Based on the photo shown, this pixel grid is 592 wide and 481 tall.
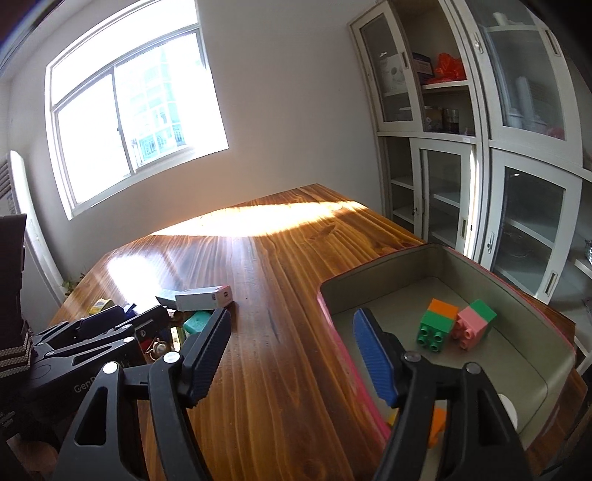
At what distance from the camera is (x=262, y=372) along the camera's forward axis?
21.1cm

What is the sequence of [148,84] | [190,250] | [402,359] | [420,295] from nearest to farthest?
[402,359] < [420,295] < [190,250] < [148,84]

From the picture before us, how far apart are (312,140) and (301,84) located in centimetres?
37.5

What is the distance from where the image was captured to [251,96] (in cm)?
107.6

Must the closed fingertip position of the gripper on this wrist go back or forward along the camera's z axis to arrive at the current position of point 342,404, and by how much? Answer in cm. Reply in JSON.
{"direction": "forward", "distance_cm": 3.4}

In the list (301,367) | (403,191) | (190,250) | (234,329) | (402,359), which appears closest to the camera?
(402,359)

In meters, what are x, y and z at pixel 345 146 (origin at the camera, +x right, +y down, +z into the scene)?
(0.340, -0.683, 1.314)

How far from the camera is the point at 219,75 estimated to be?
38.24 inches

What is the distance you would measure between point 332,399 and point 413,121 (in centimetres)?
126.5

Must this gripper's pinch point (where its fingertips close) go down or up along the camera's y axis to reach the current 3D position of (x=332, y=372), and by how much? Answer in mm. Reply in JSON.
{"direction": "down", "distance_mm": 78}

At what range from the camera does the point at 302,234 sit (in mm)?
478

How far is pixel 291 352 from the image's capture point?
228mm

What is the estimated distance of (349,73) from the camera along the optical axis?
3.595 feet

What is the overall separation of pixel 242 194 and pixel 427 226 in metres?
1.128

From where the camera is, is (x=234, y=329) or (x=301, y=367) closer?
(x=301, y=367)

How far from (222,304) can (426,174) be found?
47.37 inches

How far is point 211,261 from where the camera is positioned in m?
0.458

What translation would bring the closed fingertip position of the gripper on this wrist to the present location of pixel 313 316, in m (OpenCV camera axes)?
(0.025, 0.041, 0.139)

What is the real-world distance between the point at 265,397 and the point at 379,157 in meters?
1.553

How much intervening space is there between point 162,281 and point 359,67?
161.0 centimetres

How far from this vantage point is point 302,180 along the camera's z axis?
136.1 cm

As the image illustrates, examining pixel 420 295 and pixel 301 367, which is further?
pixel 420 295

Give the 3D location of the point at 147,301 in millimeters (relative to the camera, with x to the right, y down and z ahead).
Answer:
(-278, 93, 367)

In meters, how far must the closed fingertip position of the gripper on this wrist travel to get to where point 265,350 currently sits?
0.132

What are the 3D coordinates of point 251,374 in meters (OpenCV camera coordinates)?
(-0.042, 0.126, 0.210)

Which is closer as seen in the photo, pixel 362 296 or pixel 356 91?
pixel 362 296

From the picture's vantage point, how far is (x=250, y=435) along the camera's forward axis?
0.149 m
